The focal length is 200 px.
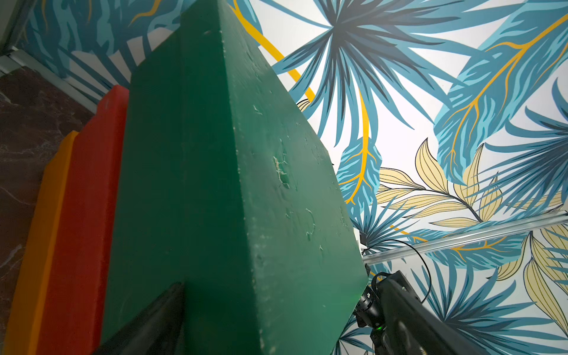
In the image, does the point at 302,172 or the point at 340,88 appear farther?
the point at 340,88

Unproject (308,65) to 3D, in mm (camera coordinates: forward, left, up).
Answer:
(379, -48, 198)

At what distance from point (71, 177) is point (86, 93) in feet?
0.943

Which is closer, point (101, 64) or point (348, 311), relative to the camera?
point (348, 311)

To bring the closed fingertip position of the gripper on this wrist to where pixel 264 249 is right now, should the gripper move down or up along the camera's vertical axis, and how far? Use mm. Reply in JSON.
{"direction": "up", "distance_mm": 19}

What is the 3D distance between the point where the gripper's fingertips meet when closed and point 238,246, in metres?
0.032

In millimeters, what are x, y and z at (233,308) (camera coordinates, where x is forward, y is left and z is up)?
(79, 20, -49)

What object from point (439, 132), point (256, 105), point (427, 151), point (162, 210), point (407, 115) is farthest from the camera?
point (427, 151)

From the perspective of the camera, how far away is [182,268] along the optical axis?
9.8cm

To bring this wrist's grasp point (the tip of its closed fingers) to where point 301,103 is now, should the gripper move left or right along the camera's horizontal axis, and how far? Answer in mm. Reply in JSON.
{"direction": "right", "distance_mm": 39}

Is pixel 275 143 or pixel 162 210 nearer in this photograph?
pixel 162 210

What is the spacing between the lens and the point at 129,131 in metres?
0.160

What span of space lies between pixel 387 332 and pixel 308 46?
1.274ft

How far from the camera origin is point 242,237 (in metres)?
0.085

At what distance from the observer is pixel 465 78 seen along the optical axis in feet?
1.320

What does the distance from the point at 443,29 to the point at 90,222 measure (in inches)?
21.39

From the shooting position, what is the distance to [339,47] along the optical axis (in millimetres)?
358

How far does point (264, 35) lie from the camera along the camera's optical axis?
34.2 centimetres

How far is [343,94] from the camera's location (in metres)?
0.420

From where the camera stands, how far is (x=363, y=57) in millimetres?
371

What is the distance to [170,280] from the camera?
100mm

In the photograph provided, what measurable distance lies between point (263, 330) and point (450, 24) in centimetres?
49.2

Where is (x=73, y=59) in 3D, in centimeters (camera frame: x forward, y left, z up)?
(36.3, 38.5, 20.2)

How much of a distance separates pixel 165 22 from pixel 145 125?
0.930 ft

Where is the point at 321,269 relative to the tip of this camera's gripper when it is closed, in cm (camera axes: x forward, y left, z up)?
(5.9, -2.9, -1.7)

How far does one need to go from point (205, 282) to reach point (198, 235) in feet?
0.066

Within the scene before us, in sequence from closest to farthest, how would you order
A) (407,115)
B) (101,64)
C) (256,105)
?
(256,105)
(101,64)
(407,115)
